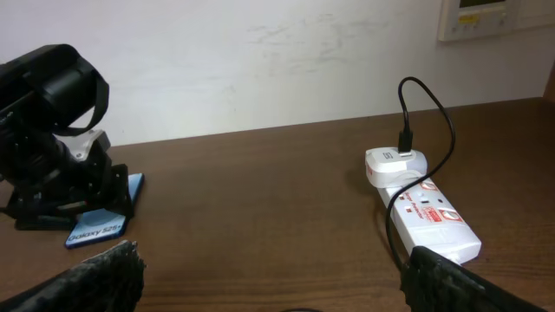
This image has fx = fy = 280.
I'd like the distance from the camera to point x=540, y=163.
39.4 centimeters.
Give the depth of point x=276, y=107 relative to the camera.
60.5 centimeters.
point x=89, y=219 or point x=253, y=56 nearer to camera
Point x=89, y=219.
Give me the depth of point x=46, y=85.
26.5 centimeters.
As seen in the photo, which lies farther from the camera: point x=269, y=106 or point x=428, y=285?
Point x=269, y=106.
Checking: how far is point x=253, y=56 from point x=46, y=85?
36.2 centimeters.
